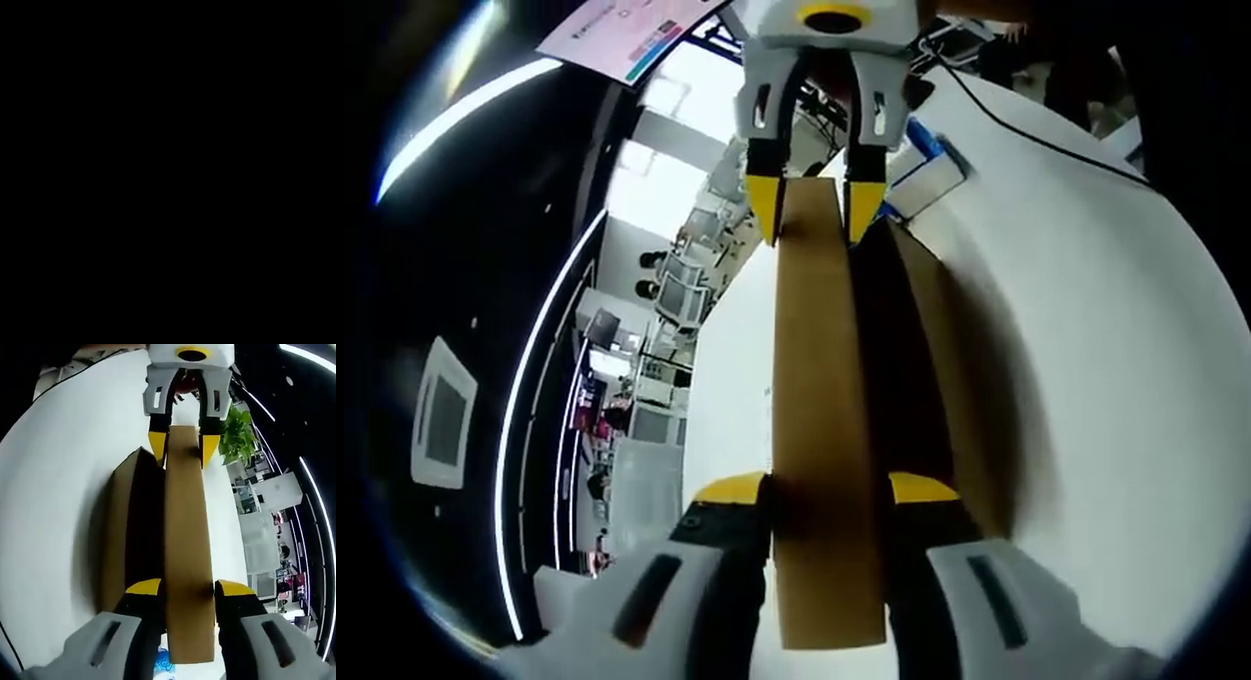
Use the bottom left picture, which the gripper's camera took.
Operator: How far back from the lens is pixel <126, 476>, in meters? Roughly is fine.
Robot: 0.22 m
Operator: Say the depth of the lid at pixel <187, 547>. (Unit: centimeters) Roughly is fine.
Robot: 11 cm
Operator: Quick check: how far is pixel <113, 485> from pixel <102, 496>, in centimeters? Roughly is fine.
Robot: 3 cm
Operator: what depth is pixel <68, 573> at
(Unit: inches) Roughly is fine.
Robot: 7 in
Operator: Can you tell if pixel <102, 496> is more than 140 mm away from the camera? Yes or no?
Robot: Yes
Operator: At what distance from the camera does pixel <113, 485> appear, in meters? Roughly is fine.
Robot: 0.27 m
